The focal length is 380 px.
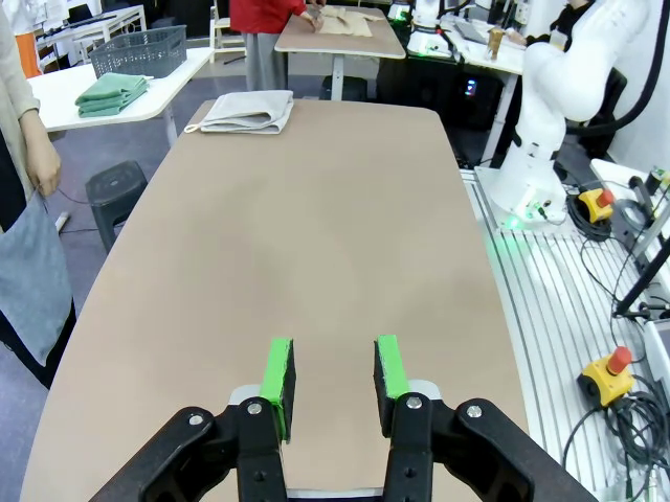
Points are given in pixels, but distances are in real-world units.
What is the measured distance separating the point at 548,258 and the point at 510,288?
15.2 cm

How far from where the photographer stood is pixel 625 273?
75.2cm

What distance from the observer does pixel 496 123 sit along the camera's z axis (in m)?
1.934

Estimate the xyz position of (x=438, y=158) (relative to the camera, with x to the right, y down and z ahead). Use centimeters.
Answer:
(21.6, -20.2, 74.5)

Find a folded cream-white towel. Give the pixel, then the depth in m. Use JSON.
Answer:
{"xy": [249, 111], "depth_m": 0.769}

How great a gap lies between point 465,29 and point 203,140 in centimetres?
199.3

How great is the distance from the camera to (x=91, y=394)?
38.1 cm

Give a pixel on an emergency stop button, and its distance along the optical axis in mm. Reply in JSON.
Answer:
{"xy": [607, 370], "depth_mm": 509}

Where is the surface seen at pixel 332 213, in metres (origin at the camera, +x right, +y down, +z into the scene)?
(-0.001, -0.069, 0.613)

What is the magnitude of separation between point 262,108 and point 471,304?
1.941ft

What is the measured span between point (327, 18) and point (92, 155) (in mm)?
1892

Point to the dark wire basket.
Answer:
(139,50)

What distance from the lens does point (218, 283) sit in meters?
0.508

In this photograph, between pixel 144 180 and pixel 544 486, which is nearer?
pixel 544 486

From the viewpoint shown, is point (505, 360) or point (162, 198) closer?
point (505, 360)

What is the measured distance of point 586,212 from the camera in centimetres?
85.8

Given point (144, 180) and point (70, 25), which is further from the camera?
point (70, 25)

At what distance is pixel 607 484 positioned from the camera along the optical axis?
426 millimetres

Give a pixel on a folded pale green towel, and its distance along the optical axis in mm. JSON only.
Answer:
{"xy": [110, 94], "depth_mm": 849}

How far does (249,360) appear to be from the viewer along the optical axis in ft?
1.426

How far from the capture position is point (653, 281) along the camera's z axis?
0.720m
